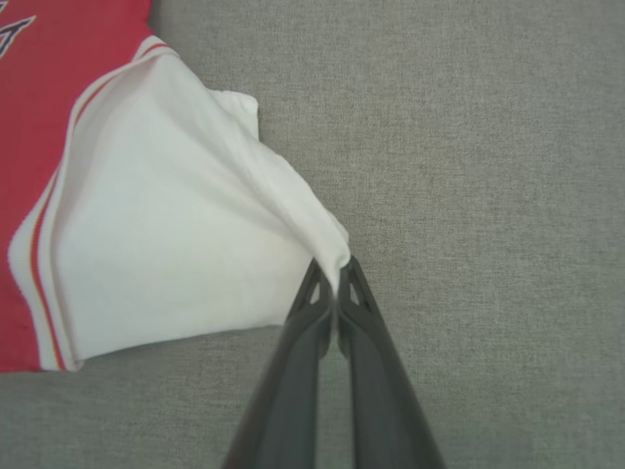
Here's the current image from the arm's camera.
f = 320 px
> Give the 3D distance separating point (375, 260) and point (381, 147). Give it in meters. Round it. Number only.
0.06
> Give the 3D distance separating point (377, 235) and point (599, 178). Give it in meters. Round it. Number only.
0.12
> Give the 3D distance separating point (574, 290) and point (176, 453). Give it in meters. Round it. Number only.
0.20
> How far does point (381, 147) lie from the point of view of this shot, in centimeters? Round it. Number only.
16
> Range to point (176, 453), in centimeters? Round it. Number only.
14
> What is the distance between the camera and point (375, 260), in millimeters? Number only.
151
